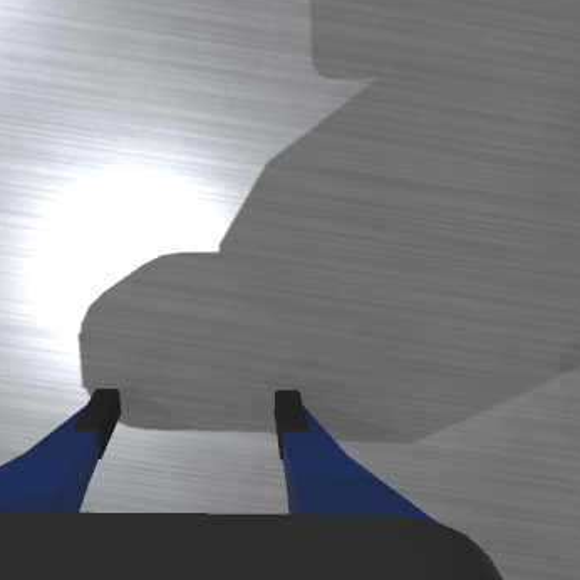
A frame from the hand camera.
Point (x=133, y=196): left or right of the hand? left
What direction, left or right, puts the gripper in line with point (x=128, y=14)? left
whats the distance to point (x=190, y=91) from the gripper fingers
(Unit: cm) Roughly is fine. 7 cm
